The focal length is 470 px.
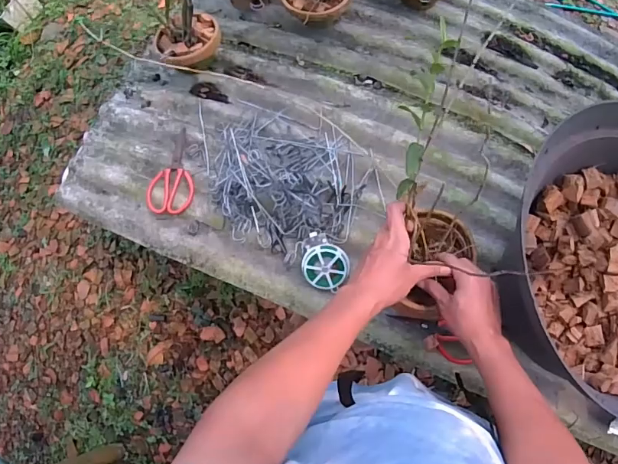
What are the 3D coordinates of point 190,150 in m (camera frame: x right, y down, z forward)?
(-0.246, -0.176, 0.961)

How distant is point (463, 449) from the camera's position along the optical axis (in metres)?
0.375

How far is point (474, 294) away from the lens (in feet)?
1.869

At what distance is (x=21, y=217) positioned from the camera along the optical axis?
1611 mm

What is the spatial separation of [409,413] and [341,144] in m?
0.612

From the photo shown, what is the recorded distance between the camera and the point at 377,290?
1.811 feet

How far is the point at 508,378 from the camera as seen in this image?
0.479 m

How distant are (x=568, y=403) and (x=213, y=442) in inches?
28.60

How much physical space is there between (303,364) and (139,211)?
63.4cm

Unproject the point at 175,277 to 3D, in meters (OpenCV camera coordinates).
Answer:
(-0.439, 0.139, 1.510)

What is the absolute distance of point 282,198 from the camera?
2.810 ft

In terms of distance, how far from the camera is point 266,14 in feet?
3.408

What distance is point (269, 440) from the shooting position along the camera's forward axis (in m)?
0.379

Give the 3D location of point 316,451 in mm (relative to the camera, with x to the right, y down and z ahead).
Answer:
(6, 201, 401)

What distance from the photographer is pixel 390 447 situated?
0.364 m
